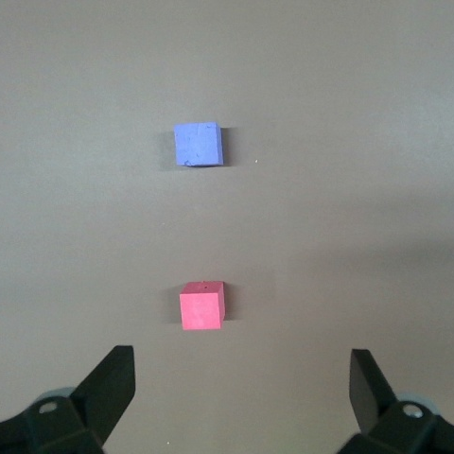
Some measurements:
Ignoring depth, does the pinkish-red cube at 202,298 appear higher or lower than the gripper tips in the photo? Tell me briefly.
The pinkish-red cube at 202,298 is higher in the photo.
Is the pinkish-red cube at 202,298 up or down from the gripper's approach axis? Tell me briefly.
Go down.
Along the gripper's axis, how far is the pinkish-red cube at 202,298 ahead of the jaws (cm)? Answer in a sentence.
In the pointing direction, the distance still to close between the jaws and the pinkish-red cube at 202,298 is 39.4 cm.
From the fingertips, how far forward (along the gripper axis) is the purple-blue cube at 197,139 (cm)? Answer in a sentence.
The axial distance from the jaws to the purple-blue cube at 197,139 is 37.9 cm.
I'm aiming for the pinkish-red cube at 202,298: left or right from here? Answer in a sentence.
To grasp the pinkish-red cube at 202,298, the jaws have to slide left.
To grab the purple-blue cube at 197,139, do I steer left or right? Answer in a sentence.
Horizontally, the purple-blue cube at 197,139 is offset from the gripper to the left.
